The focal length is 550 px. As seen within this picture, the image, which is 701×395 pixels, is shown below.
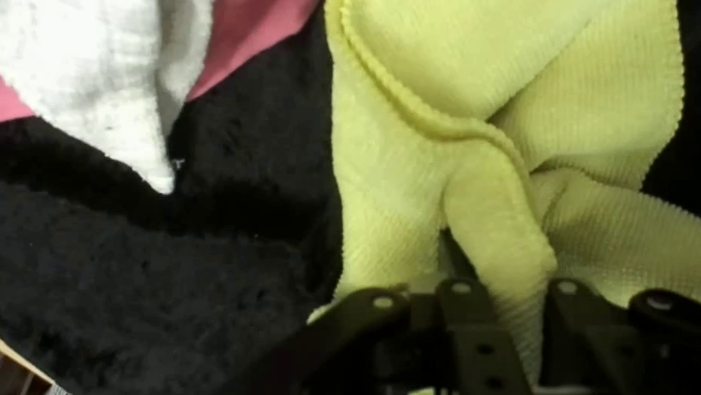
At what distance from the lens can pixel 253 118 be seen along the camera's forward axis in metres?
0.197

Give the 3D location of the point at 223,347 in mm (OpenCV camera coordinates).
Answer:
(-53, 63, 238)

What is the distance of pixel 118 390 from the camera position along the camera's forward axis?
0.875 ft

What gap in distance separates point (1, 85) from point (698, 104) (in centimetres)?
22.8

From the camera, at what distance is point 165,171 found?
0.197 meters

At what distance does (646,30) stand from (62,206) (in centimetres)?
21.9

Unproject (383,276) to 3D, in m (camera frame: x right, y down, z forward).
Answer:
(0.009, 0.021, 0.150)

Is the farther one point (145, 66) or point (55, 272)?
point (55, 272)

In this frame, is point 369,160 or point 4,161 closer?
point 369,160

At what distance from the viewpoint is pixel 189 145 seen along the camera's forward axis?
20.8 centimetres

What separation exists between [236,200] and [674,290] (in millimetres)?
147

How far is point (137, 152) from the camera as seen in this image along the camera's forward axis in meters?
0.188

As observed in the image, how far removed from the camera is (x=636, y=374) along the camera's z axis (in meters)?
0.089

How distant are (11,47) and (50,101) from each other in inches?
0.69

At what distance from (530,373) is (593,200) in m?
0.049

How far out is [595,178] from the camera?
0.151 metres

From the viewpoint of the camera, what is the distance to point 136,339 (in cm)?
25.1

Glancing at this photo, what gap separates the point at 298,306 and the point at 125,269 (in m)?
0.077

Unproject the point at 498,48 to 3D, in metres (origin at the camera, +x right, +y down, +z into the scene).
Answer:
(0.037, -0.037, 0.137)

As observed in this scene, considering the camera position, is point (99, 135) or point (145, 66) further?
point (99, 135)

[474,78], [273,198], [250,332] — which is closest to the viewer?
[474,78]

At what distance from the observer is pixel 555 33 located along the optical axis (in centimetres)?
13.7

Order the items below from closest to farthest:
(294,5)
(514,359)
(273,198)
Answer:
(514,359) < (294,5) < (273,198)
